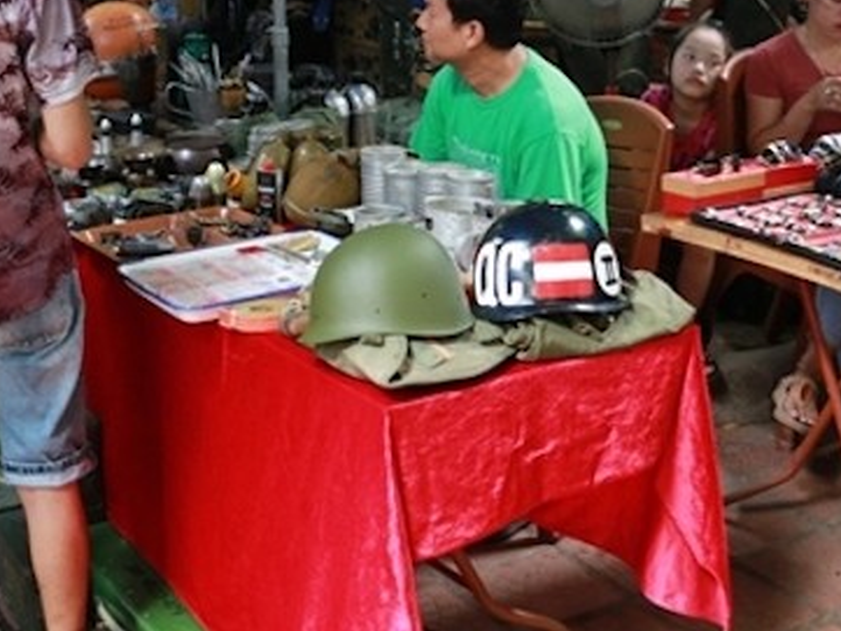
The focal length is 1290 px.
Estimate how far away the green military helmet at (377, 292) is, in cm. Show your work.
Edge pixels: (305, 308), (471, 309)
True size ≈ 29.4 cm
Size in the image = √((471 − 305)² + (309 − 308)²) = 166 px
Distance = focal length × true size ÷ size in the image = 1290 × 29.4 ÷ 166 = 228.5 cm
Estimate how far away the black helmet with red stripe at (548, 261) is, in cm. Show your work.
Edge pixels: (471, 267), (622, 267)
True size ≈ 27.8 cm
Size in the image = 622 − 471 = 151 px
Distance = focal length × true size ÷ size in the image = 1290 × 27.8 ÷ 151 = 237.5 cm
